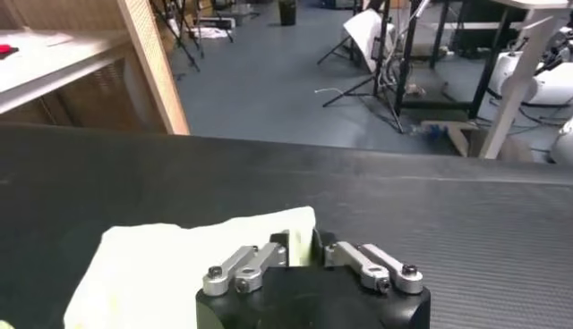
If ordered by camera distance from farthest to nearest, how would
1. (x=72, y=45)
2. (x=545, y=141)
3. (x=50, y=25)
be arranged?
(x=545, y=141), (x=50, y=25), (x=72, y=45)

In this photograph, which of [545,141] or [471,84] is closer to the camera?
[545,141]

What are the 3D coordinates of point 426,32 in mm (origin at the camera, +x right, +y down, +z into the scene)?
(1594, -1572, 3362)

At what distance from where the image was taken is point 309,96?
2.338 m

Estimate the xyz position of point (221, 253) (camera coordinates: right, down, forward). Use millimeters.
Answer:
(-54, 68, 239)

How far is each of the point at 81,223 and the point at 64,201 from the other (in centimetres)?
4.4

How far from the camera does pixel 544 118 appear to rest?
1.871m

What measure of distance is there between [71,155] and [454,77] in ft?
9.437

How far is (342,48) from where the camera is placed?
330.6 cm

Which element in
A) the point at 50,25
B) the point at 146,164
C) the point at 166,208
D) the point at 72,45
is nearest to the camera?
the point at 166,208

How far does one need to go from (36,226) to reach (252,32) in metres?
4.417

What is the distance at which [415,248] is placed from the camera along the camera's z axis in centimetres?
21.1

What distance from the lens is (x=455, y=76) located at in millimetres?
2546

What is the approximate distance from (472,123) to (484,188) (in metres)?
1.880

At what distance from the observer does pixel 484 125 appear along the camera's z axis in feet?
6.006

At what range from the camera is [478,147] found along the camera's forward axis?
156.9 centimetres

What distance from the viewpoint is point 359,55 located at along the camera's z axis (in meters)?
2.945

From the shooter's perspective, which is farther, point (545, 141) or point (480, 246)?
point (545, 141)

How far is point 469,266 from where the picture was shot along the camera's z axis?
0.198 m

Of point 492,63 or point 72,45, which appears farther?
point 492,63

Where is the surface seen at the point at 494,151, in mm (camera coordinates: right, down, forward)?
(949, -81, 1341)

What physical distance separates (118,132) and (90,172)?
8.2 cm

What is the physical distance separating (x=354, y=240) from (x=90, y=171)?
0.276 metres
